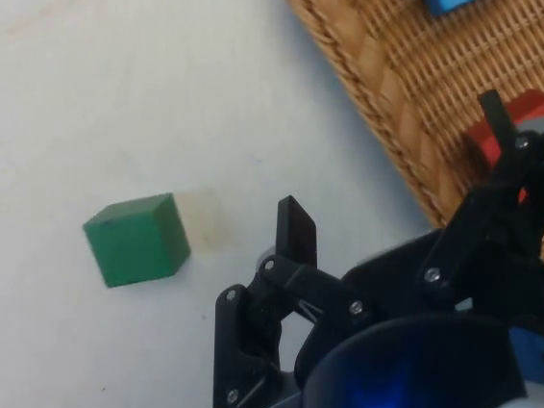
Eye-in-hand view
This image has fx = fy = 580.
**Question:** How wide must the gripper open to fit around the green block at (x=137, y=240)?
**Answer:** 64 mm

